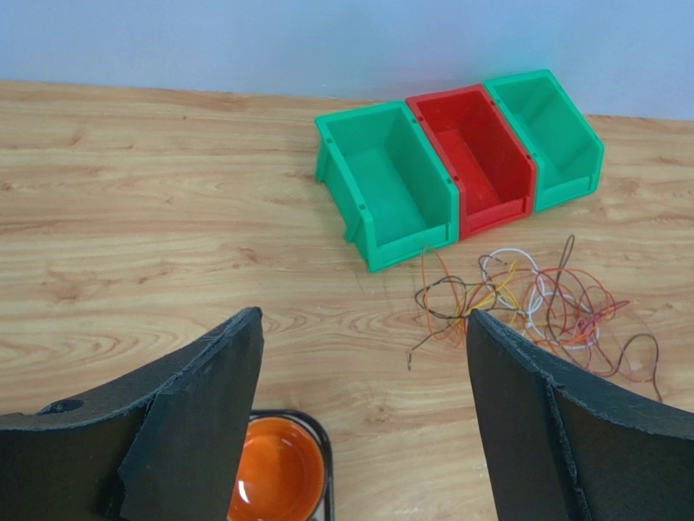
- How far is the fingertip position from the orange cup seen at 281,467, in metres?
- about 0.334 m
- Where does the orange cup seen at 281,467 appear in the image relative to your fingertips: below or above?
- below
